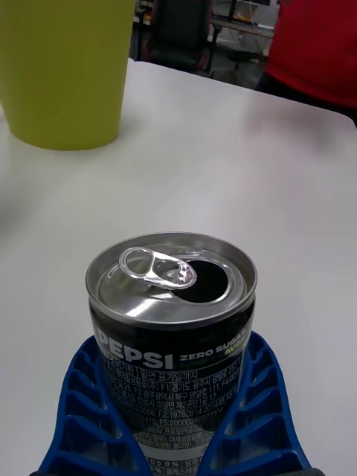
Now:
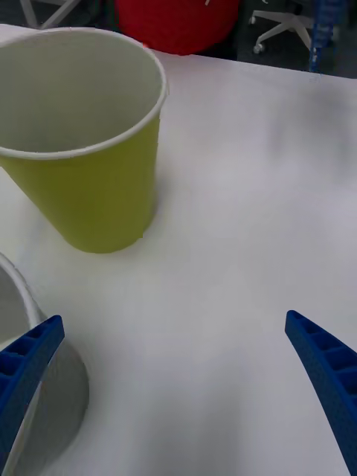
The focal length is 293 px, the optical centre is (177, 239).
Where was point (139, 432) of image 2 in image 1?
[18, 299]
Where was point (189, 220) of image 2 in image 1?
[154, 147]
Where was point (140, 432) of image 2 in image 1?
[19, 299]
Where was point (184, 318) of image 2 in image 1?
[125, 209]
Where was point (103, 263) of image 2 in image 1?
[46, 156]
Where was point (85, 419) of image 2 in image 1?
out of view
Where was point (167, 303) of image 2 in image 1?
[109, 194]
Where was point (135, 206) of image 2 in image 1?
[95, 76]
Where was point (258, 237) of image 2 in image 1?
[226, 171]
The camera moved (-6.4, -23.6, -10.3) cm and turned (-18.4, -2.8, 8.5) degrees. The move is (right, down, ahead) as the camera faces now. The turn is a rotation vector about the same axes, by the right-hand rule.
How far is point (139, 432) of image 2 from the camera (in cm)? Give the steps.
Same point in image 1: (18, 299)
Lens distortion: small
With the camera's turn undone = (18, 299) rotated by (18.4, 2.8, -8.5) degrees = (43, 225)
Disparity in y = 225 - 432 = -207 px
Pixels from centre = 225 - 239 = -14 px
Depth = (focal length * move down - pixels from centre * move ahead) / disparity = (293 * (-23.6) - (-14) * (-10.3)) / (-207) = (-6914.8 - 144.2) / (-207) = -7059 / (-207) = 34.1 cm
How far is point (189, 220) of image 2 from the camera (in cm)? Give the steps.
Same point in image 1: (154, 147)
Lens distortion: small
With the camera's turn undone = (154, 147) rotated by (18.4, 2.8, -8.5) degrees = (142, 33)
Disparity in y = 33 - 220 = -187 px
Pixels from centre = 33 - 239 = -206 px
Depth = (focal length * move down - pixels from centre * move ahead) / disparity = (293 * (-23.6) - (-206) * (-10.3)) / (-187) = (-6914.8 - 2121.8) / (-187) = -9036.6 / (-187) = 48.3 cm
